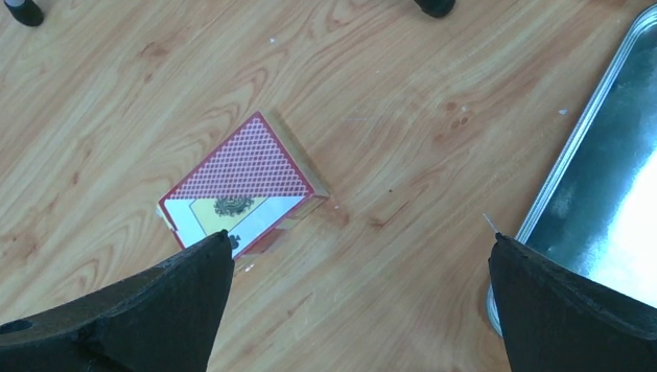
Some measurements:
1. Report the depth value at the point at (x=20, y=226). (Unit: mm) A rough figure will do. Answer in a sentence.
Relative to the camera, the point at (x=20, y=226) sits at a depth of 373 mm.
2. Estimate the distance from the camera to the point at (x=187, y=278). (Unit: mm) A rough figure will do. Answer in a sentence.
In this image, the depth of the point at (x=187, y=278) is roughly 113 mm.
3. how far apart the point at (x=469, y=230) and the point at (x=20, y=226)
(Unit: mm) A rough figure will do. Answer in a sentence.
The straight-line distance between the point at (x=469, y=230) and the point at (x=20, y=226) is 346 mm.
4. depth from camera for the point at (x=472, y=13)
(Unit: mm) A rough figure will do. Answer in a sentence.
The depth of the point at (x=472, y=13) is 249 mm.
